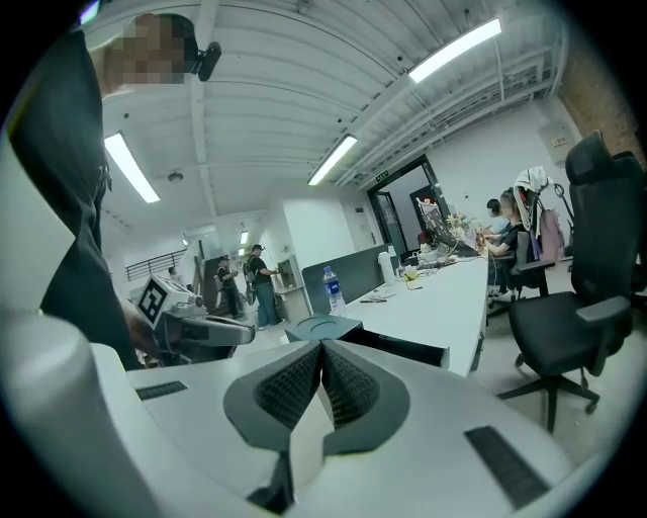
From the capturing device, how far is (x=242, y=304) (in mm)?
3509

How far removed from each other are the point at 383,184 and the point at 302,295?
3.579m

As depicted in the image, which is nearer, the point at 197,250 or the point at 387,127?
the point at 387,127

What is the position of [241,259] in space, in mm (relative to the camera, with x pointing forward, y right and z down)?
(3875, -2231, -29)

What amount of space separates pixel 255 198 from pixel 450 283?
3.528m

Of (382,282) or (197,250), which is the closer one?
(382,282)

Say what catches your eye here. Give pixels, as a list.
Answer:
- water bottle (332, 289)

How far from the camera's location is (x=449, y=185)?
2.493 metres

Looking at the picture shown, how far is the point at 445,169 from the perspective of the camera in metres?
2.434

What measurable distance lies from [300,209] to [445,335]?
293.7 cm

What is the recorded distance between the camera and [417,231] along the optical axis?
3616 mm

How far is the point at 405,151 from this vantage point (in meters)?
2.705

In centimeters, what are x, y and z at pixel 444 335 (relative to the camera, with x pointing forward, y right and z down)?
(29.8, 30.5, 18.8)

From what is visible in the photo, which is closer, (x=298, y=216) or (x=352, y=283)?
(x=352, y=283)

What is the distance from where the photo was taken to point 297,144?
2.033m

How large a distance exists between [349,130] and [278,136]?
1093 mm

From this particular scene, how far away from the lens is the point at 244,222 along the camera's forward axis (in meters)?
3.664

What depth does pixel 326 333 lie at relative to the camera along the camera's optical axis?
0.389 m
